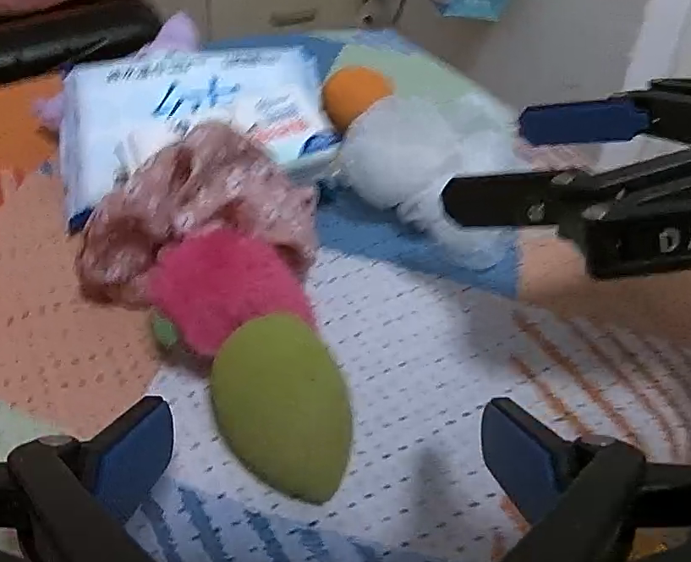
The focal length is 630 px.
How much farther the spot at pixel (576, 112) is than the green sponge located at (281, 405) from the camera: 0.072 m.
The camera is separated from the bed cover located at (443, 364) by 0.229 m.
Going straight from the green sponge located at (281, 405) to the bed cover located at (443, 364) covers 0.078 m.
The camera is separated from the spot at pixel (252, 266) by 0.198 m.
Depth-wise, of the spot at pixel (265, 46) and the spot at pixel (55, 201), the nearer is the spot at pixel (55, 201).
